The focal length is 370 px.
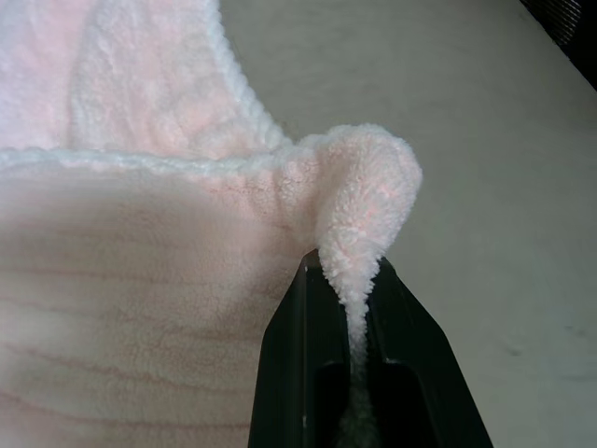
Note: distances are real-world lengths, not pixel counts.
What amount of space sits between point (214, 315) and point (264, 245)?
2.2cm

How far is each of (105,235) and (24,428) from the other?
47mm

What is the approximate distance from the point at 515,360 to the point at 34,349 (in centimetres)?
14.2

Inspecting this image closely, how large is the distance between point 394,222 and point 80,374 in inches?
3.18

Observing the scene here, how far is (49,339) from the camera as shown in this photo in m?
0.09

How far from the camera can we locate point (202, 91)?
0.446ft

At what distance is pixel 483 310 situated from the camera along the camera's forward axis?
129 mm

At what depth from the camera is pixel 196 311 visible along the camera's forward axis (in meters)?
0.09

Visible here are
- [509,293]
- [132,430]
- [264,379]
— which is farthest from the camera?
[509,293]

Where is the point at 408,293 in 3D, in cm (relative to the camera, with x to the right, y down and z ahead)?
(2.0, 1.3, 6.9)

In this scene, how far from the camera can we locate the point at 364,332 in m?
0.07

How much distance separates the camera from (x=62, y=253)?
9.7 centimetres

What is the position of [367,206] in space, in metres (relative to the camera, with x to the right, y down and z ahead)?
(0.014, -0.004, 0.078)

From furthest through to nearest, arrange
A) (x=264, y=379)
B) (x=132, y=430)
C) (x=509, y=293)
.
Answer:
(x=509, y=293) > (x=132, y=430) > (x=264, y=379)

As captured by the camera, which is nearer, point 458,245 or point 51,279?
point 51,279

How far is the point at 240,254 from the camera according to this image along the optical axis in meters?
0.10

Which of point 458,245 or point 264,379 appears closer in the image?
point 264,379

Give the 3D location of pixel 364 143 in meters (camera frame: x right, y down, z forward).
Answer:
(0.016, -0.020, 0.092)

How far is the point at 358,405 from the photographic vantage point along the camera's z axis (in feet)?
0.22

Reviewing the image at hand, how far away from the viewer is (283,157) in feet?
0.35

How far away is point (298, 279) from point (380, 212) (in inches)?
0.91

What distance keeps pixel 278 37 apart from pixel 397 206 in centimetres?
12.1
